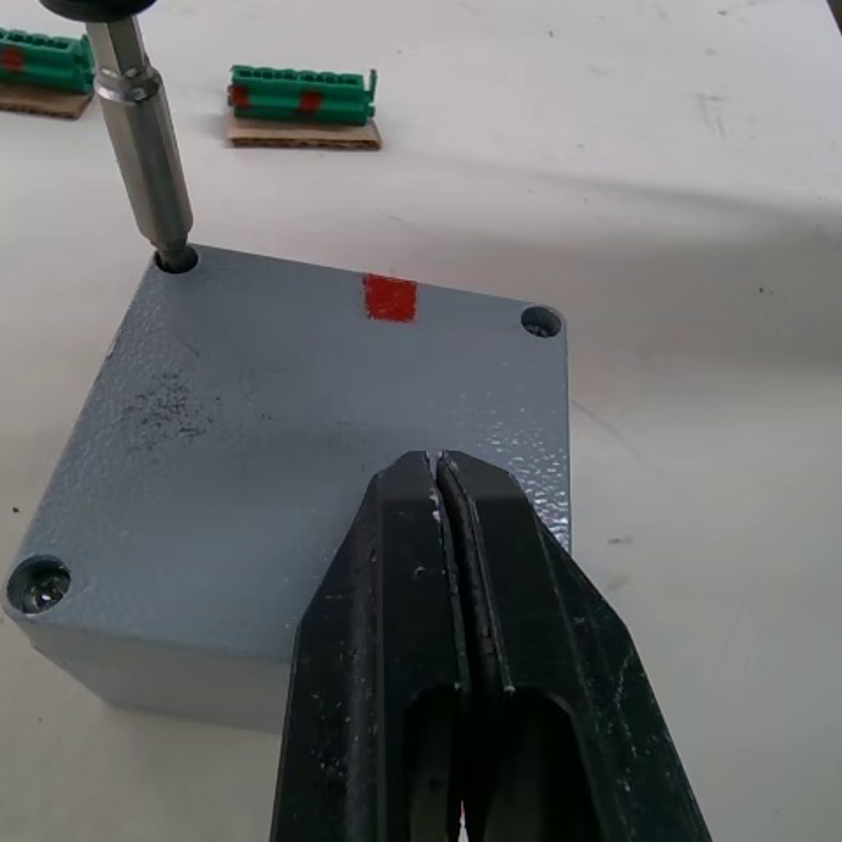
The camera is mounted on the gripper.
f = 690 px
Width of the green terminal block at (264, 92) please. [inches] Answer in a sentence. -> A grasp on the green terminal block at (264, 92) requires a jaw opening of about 0.6 in.
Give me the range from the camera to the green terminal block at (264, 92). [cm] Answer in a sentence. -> Along the camera's viewing axis, the green terminal block at (264, 92) is 21.9 cm out.
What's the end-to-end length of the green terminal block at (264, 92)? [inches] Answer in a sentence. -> The actual length of the green terminal block at (264, 92) is close to 1.8 in.
